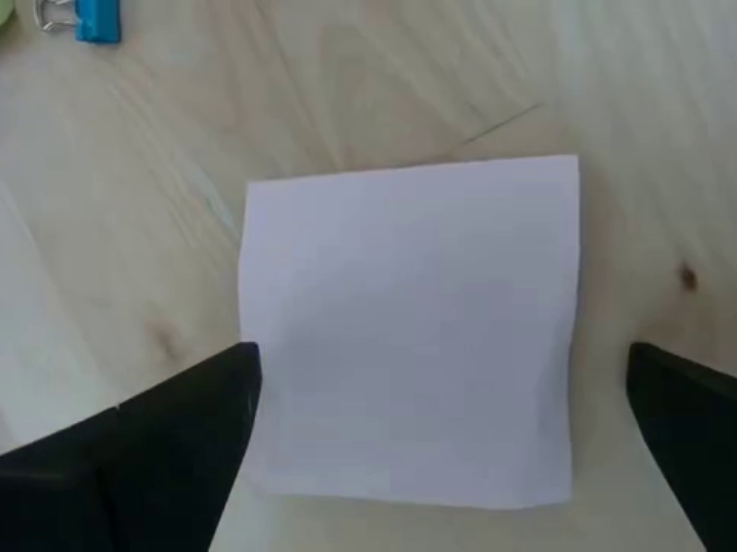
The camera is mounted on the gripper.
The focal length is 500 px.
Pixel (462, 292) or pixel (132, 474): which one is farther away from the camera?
pixel (462, 292)

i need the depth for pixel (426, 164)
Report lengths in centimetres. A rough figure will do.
roughly 10 centimeters

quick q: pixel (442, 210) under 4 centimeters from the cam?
no

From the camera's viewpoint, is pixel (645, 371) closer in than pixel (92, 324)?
yes

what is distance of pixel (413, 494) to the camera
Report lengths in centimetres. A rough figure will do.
roughly 11 centimeters

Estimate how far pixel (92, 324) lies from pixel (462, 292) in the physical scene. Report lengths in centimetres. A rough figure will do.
roughly 10 centimeters

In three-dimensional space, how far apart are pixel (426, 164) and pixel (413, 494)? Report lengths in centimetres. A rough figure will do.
roughly 7 centimeters

